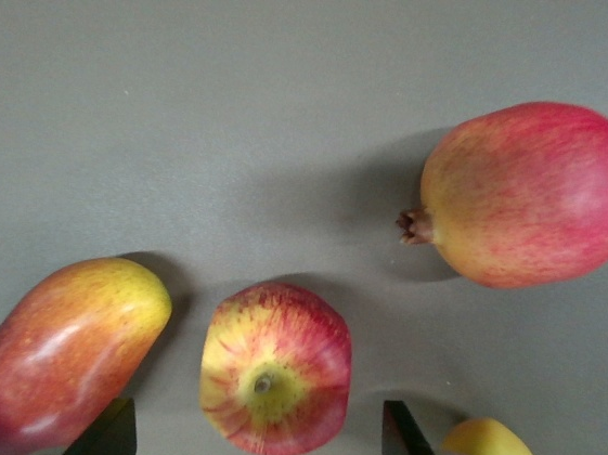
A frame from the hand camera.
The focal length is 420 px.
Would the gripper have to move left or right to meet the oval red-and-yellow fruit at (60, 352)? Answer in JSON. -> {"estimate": "left"}
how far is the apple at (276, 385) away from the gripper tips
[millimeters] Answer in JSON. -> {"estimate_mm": 16}
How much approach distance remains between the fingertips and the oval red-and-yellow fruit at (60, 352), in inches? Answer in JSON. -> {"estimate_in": 0.6}
